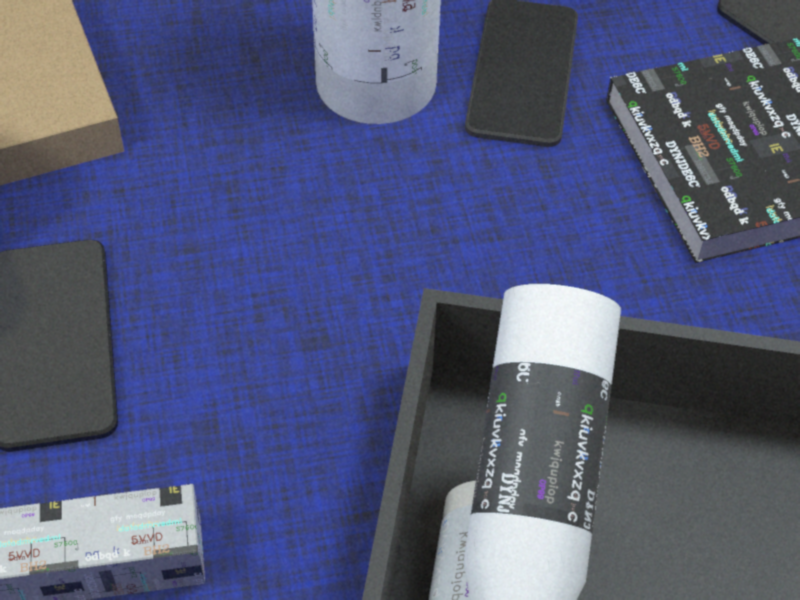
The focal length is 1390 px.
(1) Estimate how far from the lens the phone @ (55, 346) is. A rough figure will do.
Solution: I'd say 86 centimetres.
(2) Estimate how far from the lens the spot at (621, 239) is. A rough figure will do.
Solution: Depth: 93 centimetres.
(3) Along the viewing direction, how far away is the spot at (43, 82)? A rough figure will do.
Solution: 96 centimetres or so.
